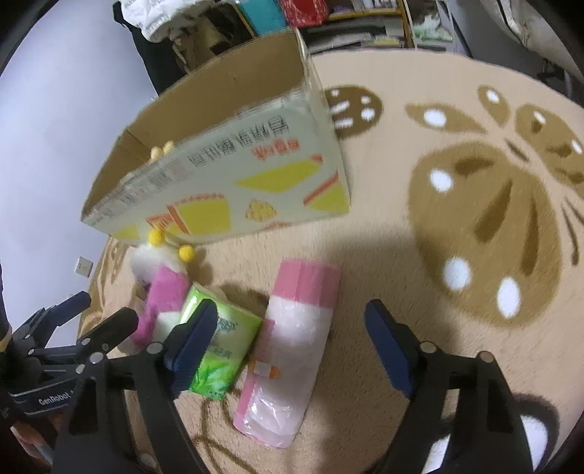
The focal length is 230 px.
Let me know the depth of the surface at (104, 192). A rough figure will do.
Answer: 19 cm
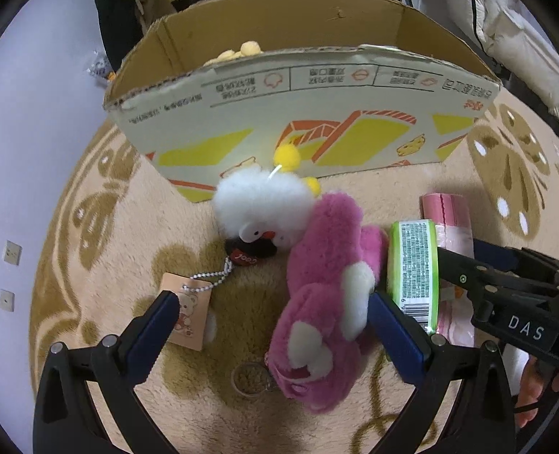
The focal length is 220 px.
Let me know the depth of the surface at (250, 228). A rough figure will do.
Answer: 11 cm
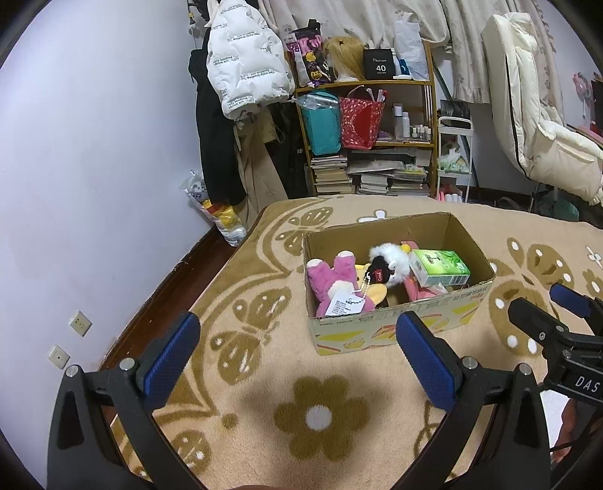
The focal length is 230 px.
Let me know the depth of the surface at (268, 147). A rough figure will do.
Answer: 114 cm
